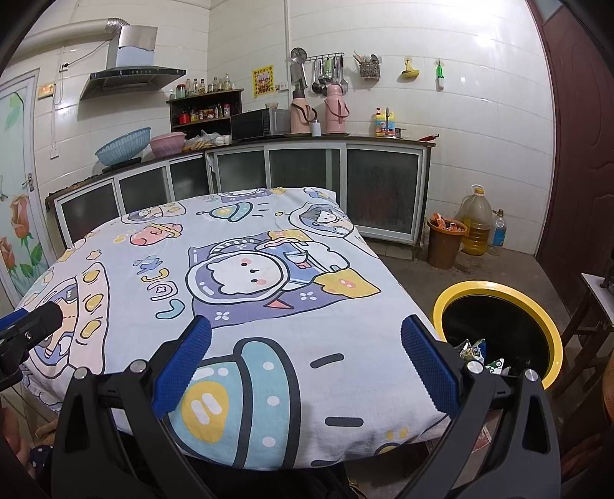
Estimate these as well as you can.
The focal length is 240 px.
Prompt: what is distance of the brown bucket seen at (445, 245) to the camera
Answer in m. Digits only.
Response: 1.254

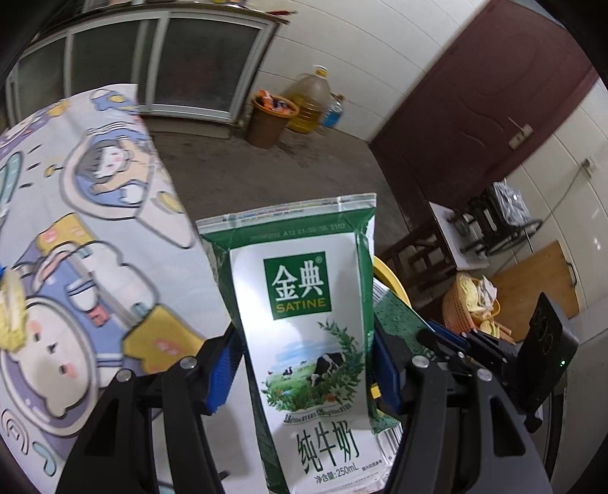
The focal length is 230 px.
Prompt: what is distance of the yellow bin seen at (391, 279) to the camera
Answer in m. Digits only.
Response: 0.434

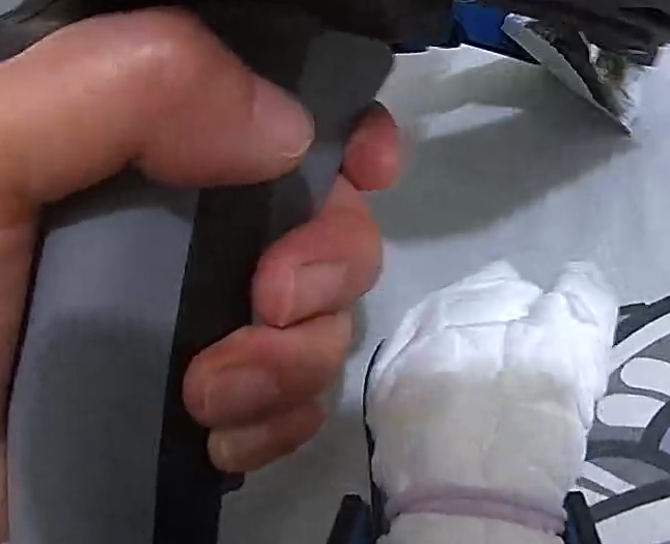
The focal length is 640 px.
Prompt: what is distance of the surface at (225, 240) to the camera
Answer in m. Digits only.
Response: 0.098

